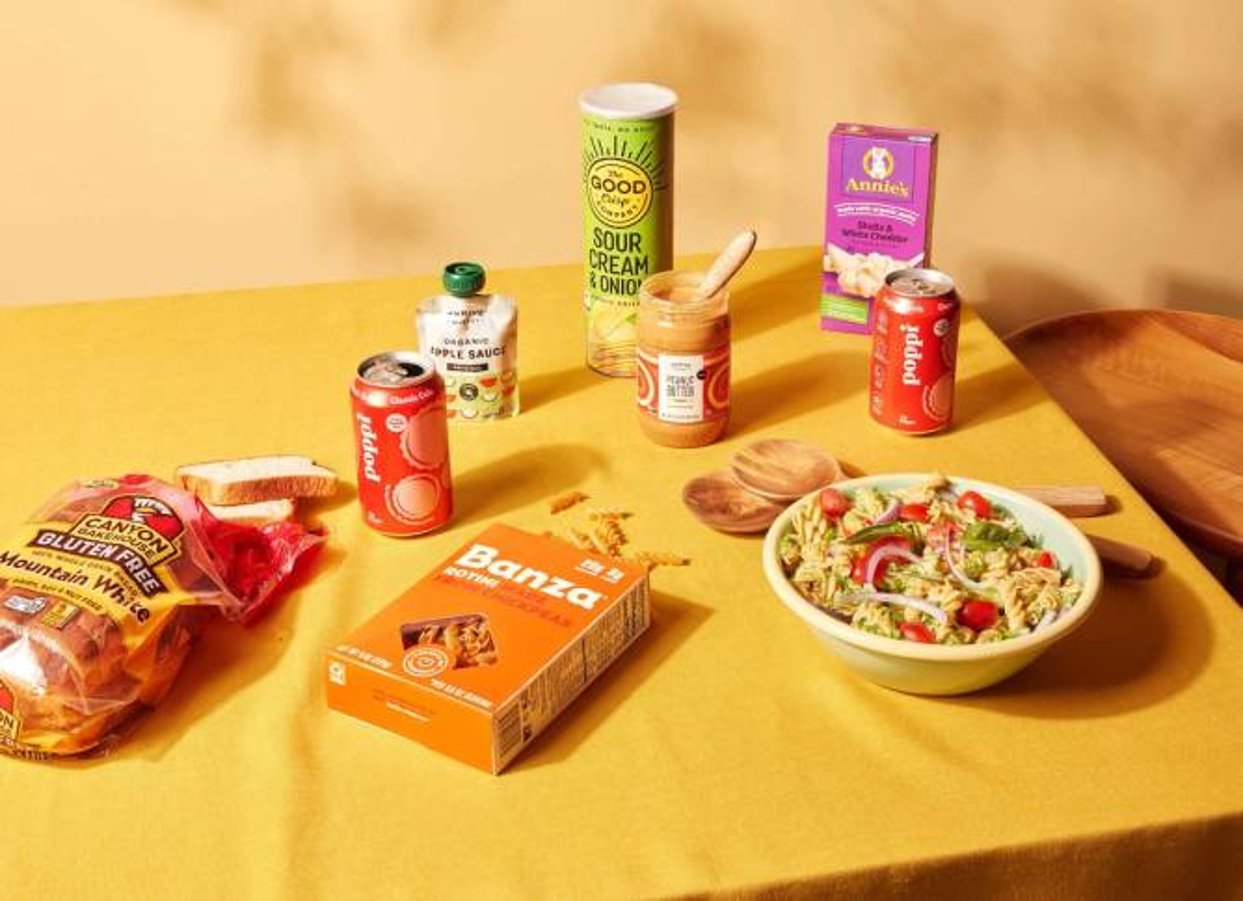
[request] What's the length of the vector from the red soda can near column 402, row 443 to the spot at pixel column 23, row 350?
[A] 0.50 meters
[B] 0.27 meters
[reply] [A] 0.50 meters
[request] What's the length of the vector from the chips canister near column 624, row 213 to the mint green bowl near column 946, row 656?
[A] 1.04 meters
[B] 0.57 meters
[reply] [B] 0.57 meters
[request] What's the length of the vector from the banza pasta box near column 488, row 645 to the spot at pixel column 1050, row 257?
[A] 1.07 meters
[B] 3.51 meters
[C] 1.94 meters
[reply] [A] 1.07 meters
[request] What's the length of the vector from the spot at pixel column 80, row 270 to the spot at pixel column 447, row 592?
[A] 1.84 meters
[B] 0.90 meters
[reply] [B] 0.90 meters
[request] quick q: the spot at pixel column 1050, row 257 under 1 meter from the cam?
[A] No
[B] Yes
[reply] [A] No
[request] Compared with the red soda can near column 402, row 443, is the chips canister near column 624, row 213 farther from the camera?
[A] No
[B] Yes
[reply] [B] Yes
